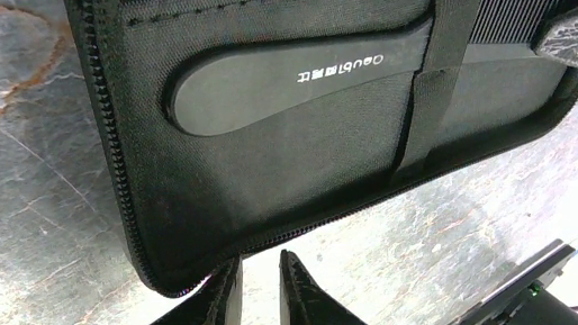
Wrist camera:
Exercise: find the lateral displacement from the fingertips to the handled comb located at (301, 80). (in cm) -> 1.2 to the right
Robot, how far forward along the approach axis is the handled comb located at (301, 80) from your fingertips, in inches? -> 0.6
